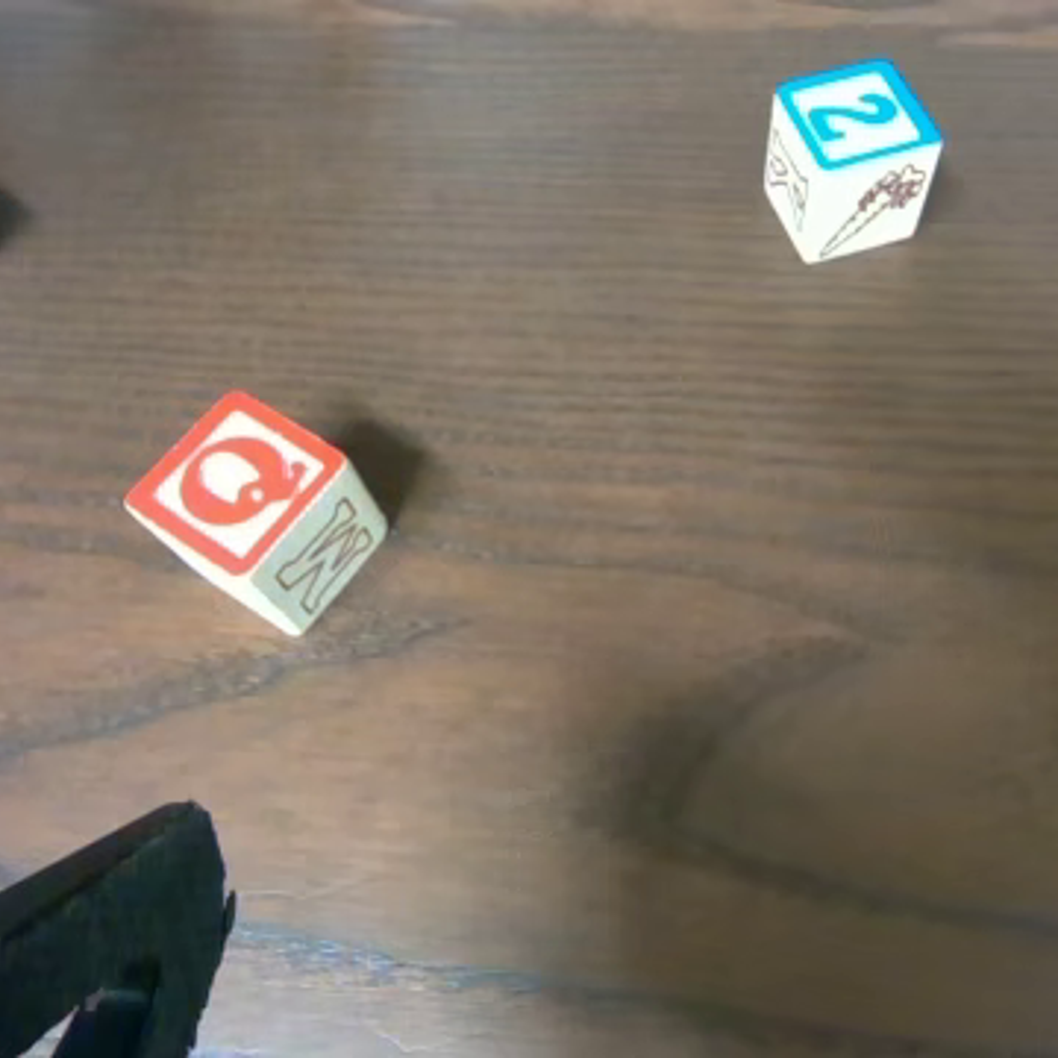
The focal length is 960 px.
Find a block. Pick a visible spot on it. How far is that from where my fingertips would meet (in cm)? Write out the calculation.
Where the fingertips would meet: at (671, 875), depth ≈ 9.5 cm
Block: at (853, 142), depth ≈ 20.8 cm
Ahead = object depth - fingertip depth = 20.8 - 9.5 = 11.3 cm
Right of the fingertips ≈ 4.0 cm
Down from the fingertips ≈ -11.8 cm
Straight-line distance = √(ahead² + right² + down²) = √(11.3² + 4.0² + (-11.8)²) = 16.8 cm
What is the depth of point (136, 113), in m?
0.26
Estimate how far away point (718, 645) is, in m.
0.19
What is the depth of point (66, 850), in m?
0.17
